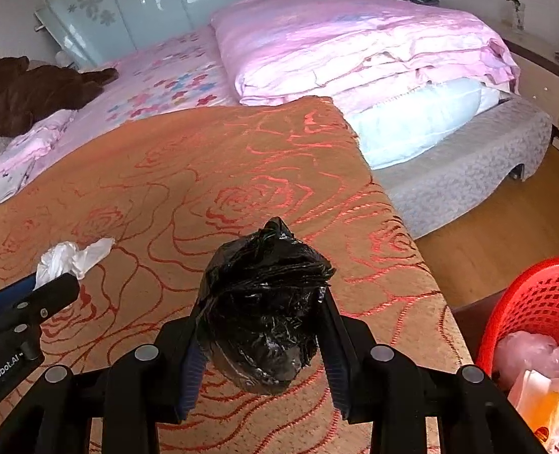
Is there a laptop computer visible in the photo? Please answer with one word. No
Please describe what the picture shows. A black gripper is positioned at a crumpled black plastic bag above an orange-brown patterned surface, with pink bedding behind it and a red container holding assorted items at the right.
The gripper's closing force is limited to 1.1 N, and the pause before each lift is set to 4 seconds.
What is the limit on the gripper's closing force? 1.1 N
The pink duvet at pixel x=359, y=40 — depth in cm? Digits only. 59
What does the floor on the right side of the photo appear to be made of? Wood or wood-look material
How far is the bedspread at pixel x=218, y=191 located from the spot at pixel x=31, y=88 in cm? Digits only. 151
